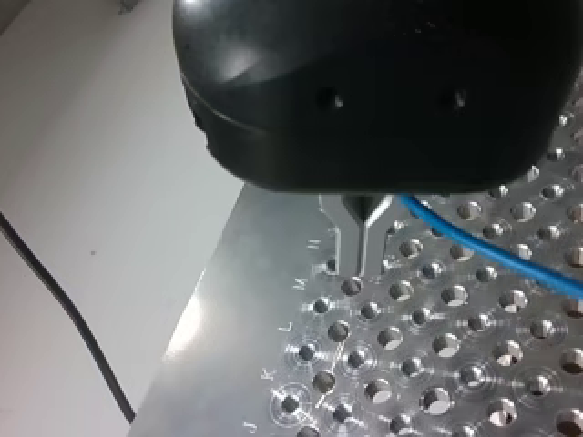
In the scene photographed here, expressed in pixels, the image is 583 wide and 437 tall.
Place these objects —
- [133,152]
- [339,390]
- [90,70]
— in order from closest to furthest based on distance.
[339,390] → [133,152] → [90,70]

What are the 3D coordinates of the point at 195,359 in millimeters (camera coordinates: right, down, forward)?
(-38, 57, 222)

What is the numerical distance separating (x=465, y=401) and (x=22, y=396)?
1.213 metres

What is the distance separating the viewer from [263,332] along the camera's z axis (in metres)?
0.219

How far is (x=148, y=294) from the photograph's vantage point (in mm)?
1210

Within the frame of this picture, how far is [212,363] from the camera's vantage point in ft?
0.716

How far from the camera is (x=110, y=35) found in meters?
2.092

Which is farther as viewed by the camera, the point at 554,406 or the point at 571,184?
the point at 571,184

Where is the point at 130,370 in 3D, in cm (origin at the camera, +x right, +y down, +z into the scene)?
(-31.6, 29.9, 109.8)

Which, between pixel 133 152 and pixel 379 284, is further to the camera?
pixel 133 152

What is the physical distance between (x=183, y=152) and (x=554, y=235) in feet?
4.446

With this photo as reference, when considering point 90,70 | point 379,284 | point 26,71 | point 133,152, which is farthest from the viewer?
point 26,71

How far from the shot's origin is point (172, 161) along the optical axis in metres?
1.481

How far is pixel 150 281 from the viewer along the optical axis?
1.232m

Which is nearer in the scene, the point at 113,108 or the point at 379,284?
the point at 379,284

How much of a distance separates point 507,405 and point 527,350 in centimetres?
2.0

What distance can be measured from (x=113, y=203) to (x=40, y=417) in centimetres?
55.1

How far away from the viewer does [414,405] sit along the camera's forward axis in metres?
0.180

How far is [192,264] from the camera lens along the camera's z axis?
1.220 meters

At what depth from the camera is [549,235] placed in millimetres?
202

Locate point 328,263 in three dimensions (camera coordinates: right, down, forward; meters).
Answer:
(0.016, 0.019, 0.229)

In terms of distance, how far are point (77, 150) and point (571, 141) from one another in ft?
5.390

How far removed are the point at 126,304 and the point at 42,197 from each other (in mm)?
560
